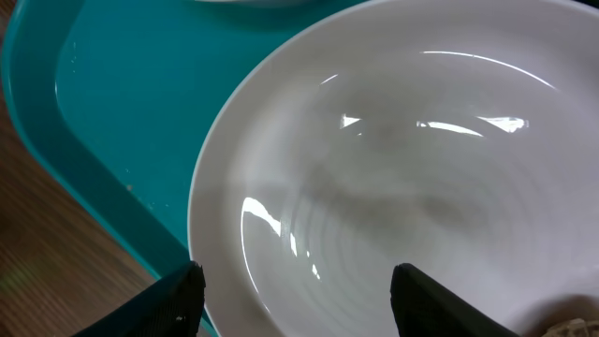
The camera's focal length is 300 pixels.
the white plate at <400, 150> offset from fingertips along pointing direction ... 41 millimetres
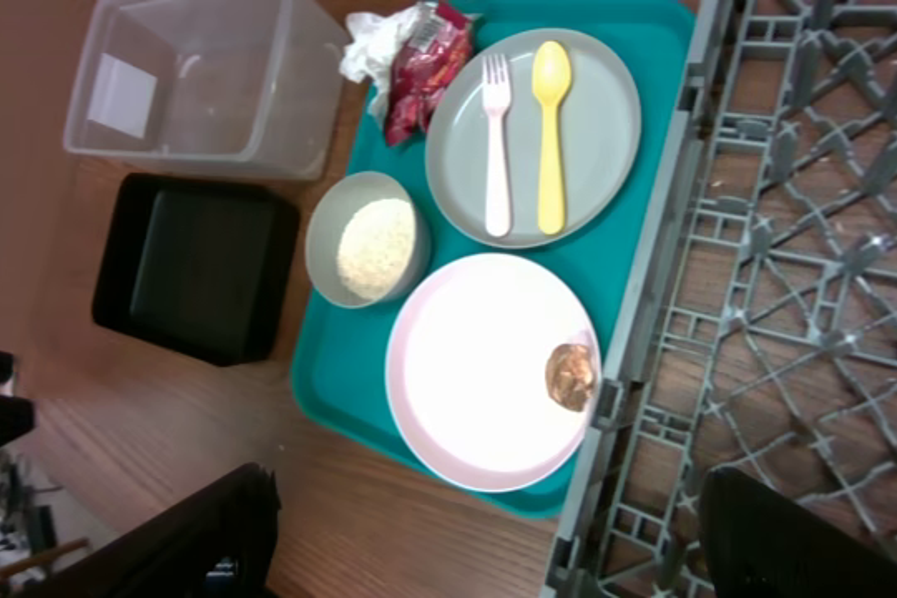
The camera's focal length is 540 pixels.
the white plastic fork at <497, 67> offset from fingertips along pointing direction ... 433 millimetres
